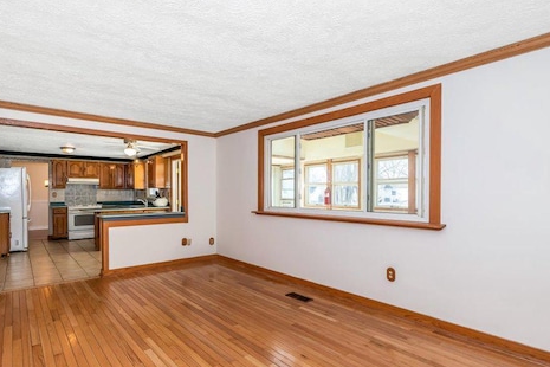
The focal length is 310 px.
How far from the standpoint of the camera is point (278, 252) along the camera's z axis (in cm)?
451

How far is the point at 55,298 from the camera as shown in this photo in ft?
12.0

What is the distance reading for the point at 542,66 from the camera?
227cm

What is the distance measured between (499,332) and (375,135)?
2219 mm

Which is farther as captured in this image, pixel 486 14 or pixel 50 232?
pixel 50 232

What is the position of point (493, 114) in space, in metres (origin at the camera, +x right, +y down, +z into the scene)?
(1.79, -0.56, 2.49)

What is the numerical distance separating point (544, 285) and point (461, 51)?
1.91 m

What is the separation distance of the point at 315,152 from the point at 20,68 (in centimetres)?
385

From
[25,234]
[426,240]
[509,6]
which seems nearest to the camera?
[509,6]

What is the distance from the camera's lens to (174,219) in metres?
5.37

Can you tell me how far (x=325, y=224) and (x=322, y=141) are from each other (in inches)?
74.1

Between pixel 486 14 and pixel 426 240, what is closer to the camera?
pixel 486 14

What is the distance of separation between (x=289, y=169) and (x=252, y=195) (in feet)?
2.43

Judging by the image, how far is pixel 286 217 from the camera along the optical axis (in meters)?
4.40

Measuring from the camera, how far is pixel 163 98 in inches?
149

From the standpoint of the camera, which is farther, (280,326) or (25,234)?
(25,234)

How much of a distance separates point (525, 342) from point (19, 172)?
28.6ft

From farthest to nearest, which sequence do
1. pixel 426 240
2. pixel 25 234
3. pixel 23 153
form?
pixel 23 153 → pixel 25 234 → pixel 426 240

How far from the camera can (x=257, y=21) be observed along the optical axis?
2.08m

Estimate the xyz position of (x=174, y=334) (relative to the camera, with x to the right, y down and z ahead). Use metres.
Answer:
(-0.88, 1.33, 2.68)

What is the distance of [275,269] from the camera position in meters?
4.55

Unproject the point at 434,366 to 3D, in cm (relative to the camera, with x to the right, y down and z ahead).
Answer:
(115, 131, 212)

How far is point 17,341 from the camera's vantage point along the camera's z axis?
258cm
